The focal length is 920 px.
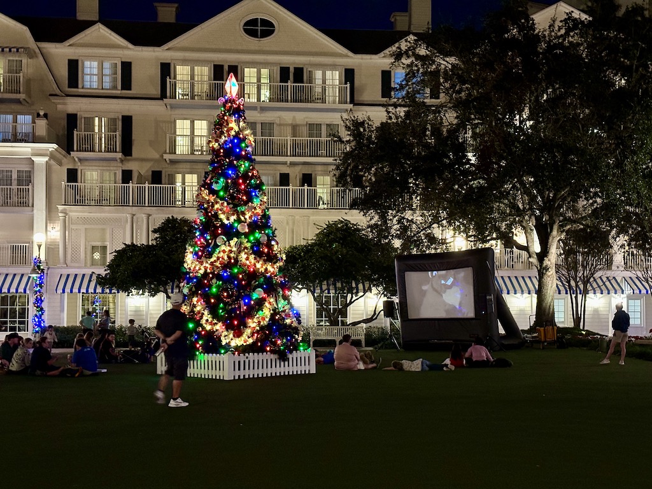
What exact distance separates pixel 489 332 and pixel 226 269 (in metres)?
11.5

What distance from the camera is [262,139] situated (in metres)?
45.9

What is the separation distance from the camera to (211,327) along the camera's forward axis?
19594mm

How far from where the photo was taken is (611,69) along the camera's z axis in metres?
31.2

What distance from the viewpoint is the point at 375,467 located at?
28.1 feet

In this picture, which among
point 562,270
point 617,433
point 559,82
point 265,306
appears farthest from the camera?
point 562,270

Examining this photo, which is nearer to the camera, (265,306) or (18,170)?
(265,306)

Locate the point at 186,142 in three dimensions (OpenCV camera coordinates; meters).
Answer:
(-6.98, -5.11, 45.97)

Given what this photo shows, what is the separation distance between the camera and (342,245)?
37531mm

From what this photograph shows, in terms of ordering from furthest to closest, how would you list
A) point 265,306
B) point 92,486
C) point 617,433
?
point 265,306 > point 617,433 > point 92,486

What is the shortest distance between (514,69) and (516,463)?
24.6m

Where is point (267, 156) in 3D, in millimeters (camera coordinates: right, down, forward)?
(-2885, -4335, 45562)

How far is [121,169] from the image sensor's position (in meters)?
45.8

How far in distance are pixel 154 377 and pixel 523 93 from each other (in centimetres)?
1688

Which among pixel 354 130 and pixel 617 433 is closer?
pixel 617 433

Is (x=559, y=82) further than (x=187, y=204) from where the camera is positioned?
No

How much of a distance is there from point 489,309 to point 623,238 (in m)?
16.3

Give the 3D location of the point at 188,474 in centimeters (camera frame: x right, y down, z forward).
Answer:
(-123, 206, 824)

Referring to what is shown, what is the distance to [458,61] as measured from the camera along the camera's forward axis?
32844mm

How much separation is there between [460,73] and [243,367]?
54.6 ft

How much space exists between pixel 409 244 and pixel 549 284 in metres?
5.44

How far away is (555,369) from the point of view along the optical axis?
21.6 metres

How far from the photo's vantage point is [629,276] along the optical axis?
4709 centimetres
